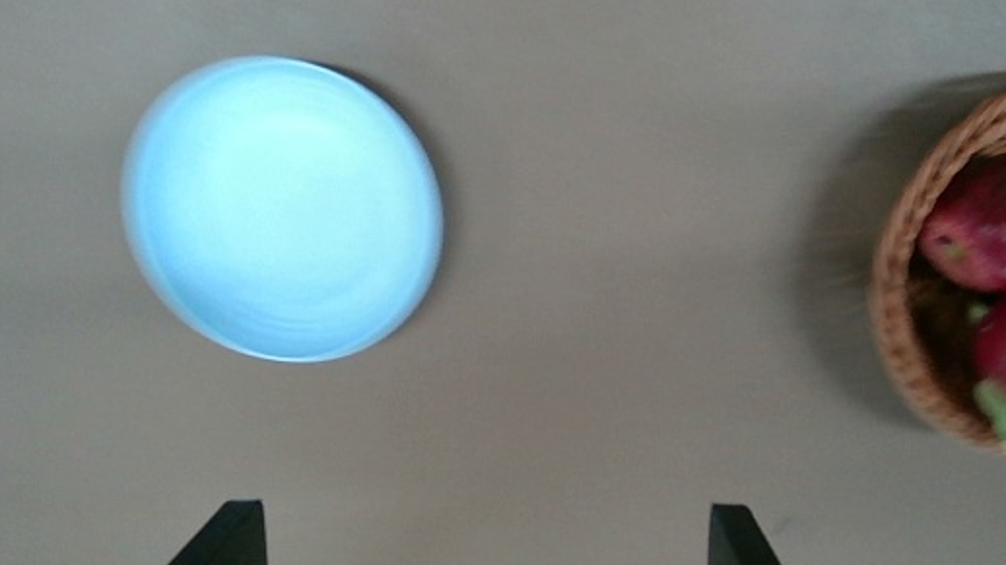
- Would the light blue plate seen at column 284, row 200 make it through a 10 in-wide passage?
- yes
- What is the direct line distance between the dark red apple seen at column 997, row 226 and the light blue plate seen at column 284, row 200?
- 43.2 cm
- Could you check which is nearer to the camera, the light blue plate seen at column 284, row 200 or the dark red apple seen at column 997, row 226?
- the dark red apple
